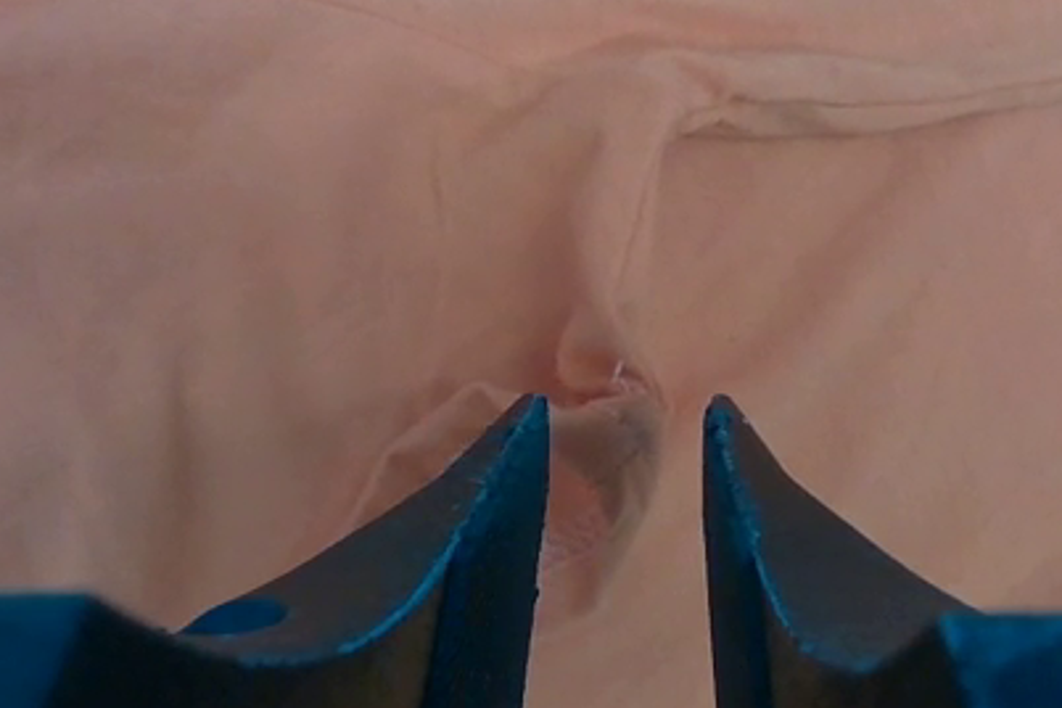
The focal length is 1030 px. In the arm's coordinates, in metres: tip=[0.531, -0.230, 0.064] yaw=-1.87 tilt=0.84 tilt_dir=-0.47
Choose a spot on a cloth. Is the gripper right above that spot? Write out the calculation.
Cloth: pixel (957, 62)
Spot straight below the gripper: (586, 431)
Gap right in the image ≈ 0.074 m
Gap up in the image ≈ 0.070 m
Image right, in the arm's axes = (cos(yaw), sin(yaw)) = (cos(-1.87), sin(-1.87)) = (-0.295, -0.956)
Image up, in the arm's axes = (-sin(yaw), cos(yaw)) = (0.956, -0.295)
Move = gap right × image right + gap up × image up = 0.074 × (-0.295, -0.956) + 0.070 × (0.956, -0.295) = (0.045, -0.091) m
New position = tip + move = (0.531, -0.230) + (0.045, -0.091) = (0.576, -0.321) m
Length of the move = √(0.045² + (-0.091)²) = 0.102 m
Lined up (within 0.02 m)? 0.102 ≥ 0.02, so no
